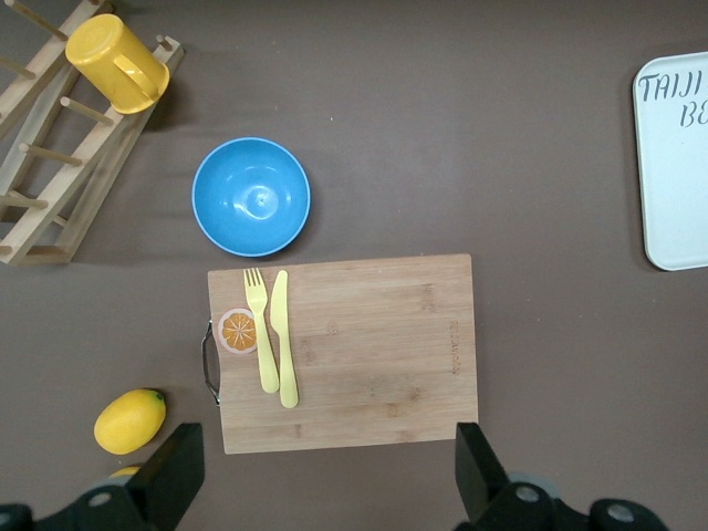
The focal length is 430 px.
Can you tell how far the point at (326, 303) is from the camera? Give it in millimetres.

Estimated at 536mm.

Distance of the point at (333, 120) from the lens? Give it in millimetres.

It's roughly 532mm from the lens.

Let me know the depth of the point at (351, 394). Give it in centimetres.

Close to 54.4cm.

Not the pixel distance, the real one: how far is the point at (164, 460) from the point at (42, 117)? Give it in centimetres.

Approximately 55.0cm.

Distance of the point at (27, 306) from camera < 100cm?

Yep

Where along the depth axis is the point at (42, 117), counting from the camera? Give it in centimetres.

Maybe 50.5cm.

